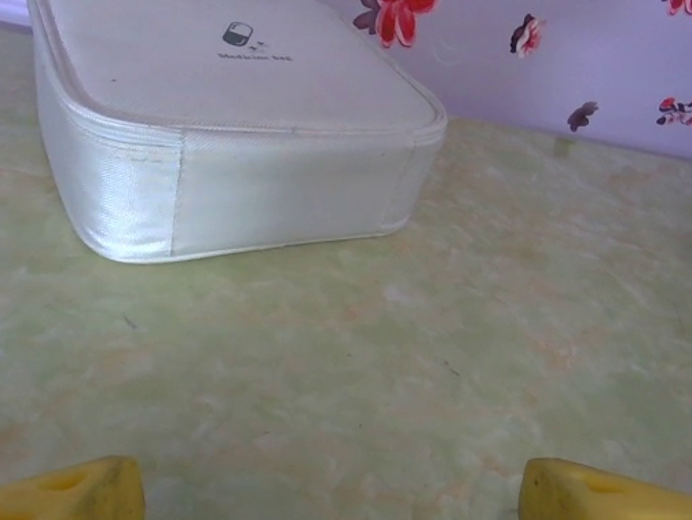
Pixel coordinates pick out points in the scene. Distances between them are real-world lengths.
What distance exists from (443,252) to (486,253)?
0.134 ft

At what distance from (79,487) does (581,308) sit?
41.4 cm

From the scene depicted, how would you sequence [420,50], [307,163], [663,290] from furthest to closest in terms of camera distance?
[420,50] > [663,290] > [307,163]

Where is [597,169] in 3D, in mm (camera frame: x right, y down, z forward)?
(296, -105, 650)

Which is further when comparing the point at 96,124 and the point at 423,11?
the point at 423,11

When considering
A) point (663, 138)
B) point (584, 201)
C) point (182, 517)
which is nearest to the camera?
point (182, 517)

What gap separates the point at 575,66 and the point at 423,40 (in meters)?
0.199

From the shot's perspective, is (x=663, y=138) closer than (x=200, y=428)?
No

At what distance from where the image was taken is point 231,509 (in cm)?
23.0

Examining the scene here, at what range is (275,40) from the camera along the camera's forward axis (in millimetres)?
397

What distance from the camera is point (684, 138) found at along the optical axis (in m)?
0.767

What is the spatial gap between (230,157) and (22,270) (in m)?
0.132

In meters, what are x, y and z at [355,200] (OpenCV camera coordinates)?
(0.006, -0.040, 0.370)

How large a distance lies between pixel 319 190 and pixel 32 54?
12.61 inches

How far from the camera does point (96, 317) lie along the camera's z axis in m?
0.284

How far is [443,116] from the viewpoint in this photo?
0.392 meters

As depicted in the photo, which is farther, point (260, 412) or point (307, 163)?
point (307, 163)

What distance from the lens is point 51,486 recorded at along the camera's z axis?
0.250 feet

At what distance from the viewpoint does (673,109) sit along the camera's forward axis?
732 mm

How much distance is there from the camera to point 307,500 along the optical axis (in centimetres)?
24.4

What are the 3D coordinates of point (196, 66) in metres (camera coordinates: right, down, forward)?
(-0.092, -0.118, 0.331)

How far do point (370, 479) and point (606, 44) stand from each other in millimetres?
607

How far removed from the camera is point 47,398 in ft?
0.793
